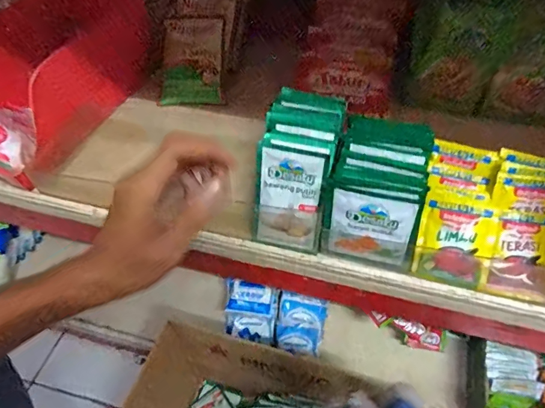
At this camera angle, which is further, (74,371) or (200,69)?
(74,371)

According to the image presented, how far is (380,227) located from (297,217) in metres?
0.079

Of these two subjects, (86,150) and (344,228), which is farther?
(86,150)

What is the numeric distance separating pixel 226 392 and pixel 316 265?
19.07 inches

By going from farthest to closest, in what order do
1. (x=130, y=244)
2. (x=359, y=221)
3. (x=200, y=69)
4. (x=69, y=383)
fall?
(x=69, y=383) > (x=200, y=69) > (x=359, y=221) > (x=130, y=244)

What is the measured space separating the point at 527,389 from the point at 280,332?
395mm

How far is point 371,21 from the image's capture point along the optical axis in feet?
1.881

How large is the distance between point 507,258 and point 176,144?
1.024 ft

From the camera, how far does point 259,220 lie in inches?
16.24

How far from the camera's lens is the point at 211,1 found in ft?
1.990

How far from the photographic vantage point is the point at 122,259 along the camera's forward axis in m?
0.320

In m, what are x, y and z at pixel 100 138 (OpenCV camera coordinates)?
(-0.208, -0.079, 0.538)

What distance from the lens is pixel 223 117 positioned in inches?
22.44

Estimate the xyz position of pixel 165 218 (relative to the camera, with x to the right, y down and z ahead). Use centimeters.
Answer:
(-7.4, 1.0, 30.7)

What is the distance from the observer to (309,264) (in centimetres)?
40.9

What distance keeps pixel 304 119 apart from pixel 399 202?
123mm

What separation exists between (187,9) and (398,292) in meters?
0.467

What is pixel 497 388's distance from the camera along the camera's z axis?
25.14 inches

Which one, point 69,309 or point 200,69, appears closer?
point 69,309

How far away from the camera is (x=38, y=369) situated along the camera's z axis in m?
0.842

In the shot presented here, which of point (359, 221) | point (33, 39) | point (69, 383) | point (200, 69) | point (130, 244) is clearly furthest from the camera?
point (69, 383)

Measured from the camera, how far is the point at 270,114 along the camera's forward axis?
403 millimetres

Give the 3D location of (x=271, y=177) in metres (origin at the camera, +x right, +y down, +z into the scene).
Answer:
(0.000, -0.024, 0.387)
